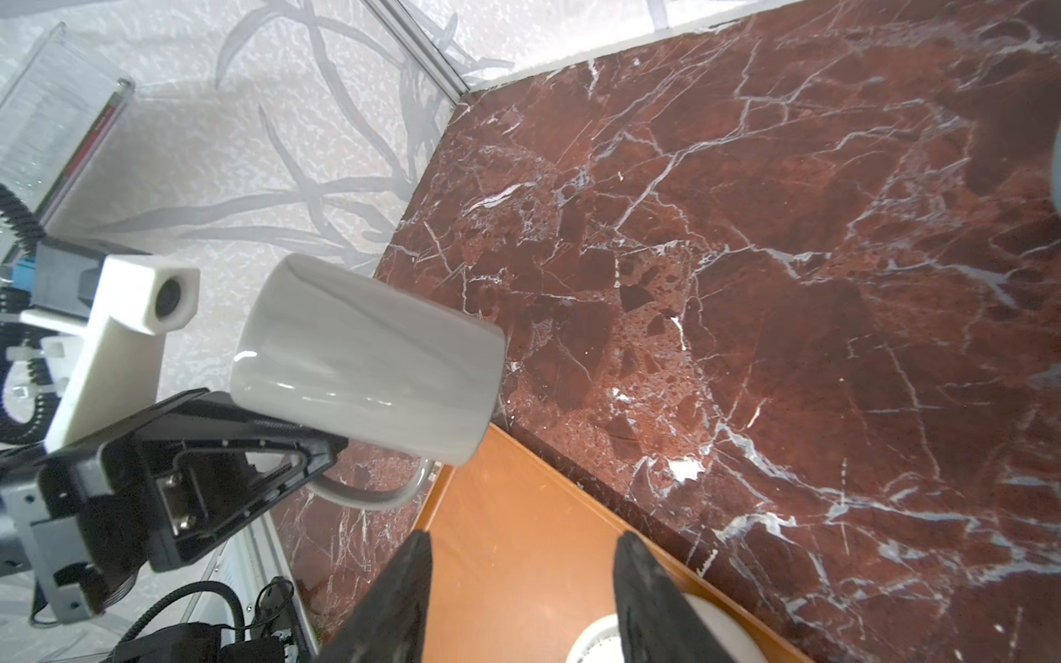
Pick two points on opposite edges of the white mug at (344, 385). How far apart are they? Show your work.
Actual size ≈ 11.5 cm
Edges: (238, 345), (481, 438)
Size in the image = sqrt((481 - 238)^2 + (438 - 345)^2) = 260 px
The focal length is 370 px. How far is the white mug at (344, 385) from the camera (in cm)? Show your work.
Depth = focal length * actual size / size in the image = 370 * 11.5 / 260 = 16.4 cm
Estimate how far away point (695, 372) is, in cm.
26.2
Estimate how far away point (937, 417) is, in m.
0.18
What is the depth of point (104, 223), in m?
0.46
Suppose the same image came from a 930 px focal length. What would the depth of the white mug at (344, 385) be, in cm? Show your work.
Depth = focal length * actual size / size in the image = 930 * 11.5 / 260 = 41.1 cm
